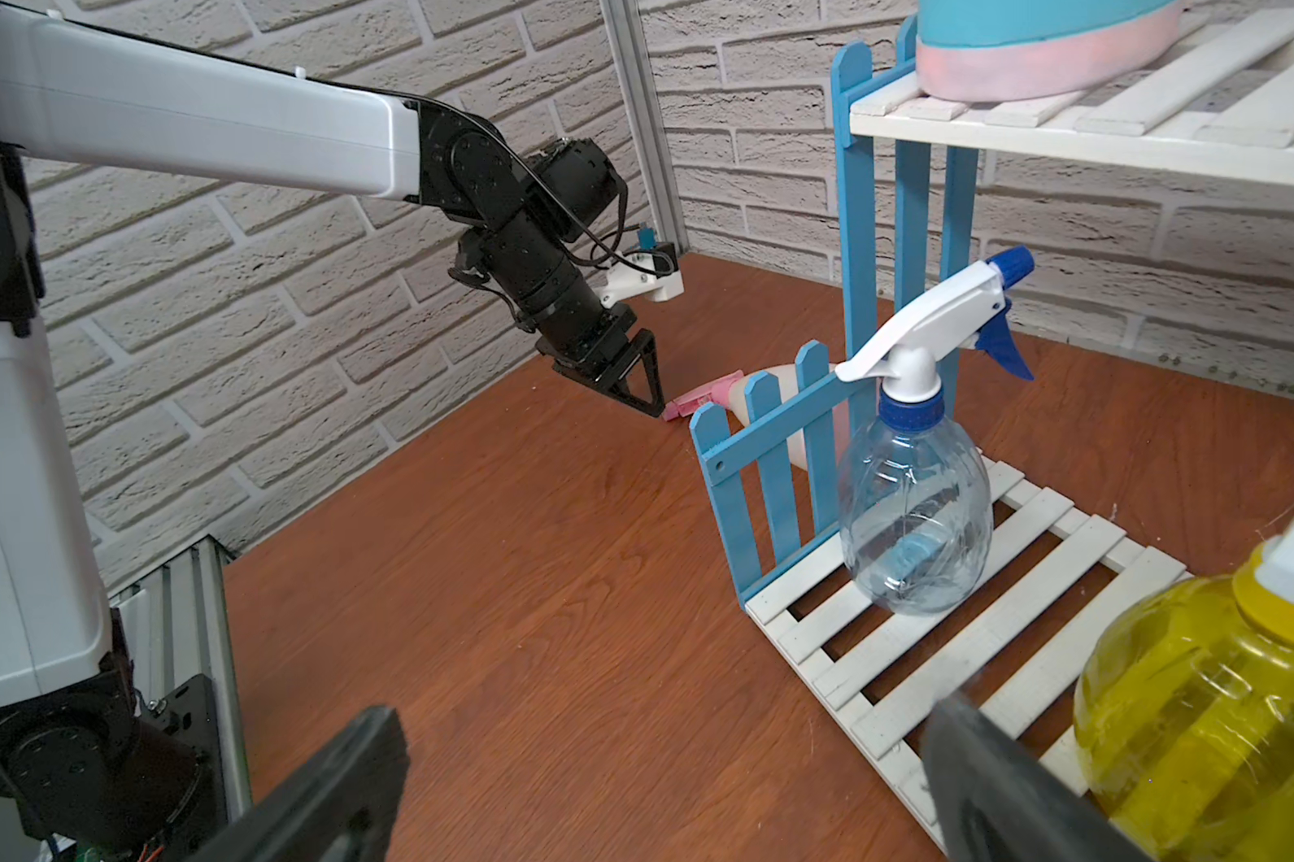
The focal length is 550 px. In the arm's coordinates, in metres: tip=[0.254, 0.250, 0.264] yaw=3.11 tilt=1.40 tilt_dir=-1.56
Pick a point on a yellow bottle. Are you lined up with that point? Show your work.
Yellow bottle: at (1242, 704)
Going straight down, the gripper lands: below the image
Error right in the image ≈ 0.171 m
Error up in the image ≈ 0.053 m
Image right, in the arm's axes = (cos(yaw), sin(yaw)) = (cos(3.11), sin(3.11)) = (-1.000, 0.032)
Image up, in the arm's axes = (-sin(yaw), cos(yaw)) = (-0.032, -1.000)
Move = error right · image right + error up · image up = 0.171 · (-1.000, 0.032) + 0.053 · (-0.032, -1.000) = (-0.173, -0.048) m
Goal = tip + move = (0.254, 0.250) + (-0.173, -0.048) = (0.081, 0.202) m
Distance to move = √((-0.173)² + (-0.048)²) = 0.180 m
Lined up (within 0.02 m)? 0.180 ≥ 0.02, so no
